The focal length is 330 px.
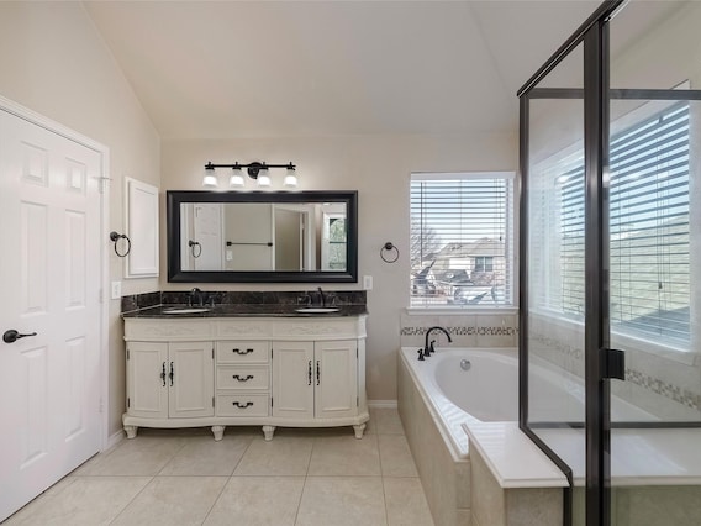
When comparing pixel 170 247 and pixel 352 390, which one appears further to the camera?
pixel 170 247

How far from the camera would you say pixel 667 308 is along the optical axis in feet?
3.39

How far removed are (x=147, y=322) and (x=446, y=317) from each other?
2340 mm

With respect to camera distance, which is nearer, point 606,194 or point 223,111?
point 606,194

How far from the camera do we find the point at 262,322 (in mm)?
2432

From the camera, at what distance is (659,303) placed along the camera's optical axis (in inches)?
40.8

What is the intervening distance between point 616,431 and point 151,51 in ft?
10.8

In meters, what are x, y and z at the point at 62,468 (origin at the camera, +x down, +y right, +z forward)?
(1.20, -1.68, 1.96)

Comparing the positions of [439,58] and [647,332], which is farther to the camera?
[439,58]

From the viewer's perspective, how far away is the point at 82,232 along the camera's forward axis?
83.3 inches

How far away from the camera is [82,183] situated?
2.12 m

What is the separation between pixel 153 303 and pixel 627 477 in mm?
3107

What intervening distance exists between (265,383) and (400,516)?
1.20m

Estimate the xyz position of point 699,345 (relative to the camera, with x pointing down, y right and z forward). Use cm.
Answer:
(25, 107, 102)

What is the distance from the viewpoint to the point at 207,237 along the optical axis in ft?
9.71

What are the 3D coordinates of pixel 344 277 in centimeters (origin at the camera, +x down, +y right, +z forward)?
(12, -5, 291)

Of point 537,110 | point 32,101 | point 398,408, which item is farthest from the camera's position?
point 398,408

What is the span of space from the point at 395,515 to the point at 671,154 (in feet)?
6.18

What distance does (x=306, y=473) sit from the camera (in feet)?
6.62

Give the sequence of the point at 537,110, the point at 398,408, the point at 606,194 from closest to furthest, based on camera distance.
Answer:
the point at 606,194, the point at 537,110, the point at 398,408

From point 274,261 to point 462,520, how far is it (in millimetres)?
2222

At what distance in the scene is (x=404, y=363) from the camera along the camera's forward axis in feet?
8.56

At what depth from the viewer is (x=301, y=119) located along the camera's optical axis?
9.23ft
